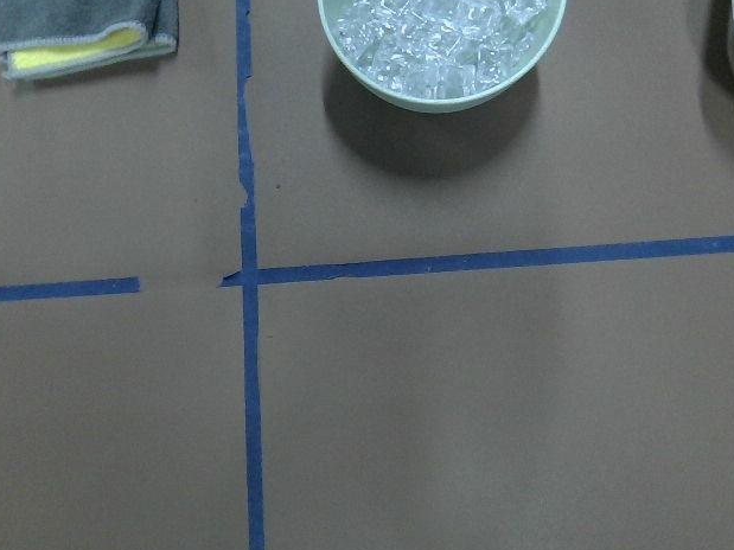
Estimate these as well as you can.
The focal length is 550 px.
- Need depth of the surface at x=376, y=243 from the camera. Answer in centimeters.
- 34.1 cm.
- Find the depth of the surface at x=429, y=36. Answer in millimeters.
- 314 mm.
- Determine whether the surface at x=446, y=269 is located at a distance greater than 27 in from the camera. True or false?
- False.
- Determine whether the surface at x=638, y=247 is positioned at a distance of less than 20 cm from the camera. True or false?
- False.
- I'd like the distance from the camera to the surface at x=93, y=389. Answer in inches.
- 13.6 in.
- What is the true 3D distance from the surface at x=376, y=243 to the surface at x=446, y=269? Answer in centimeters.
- 4.6 cm.
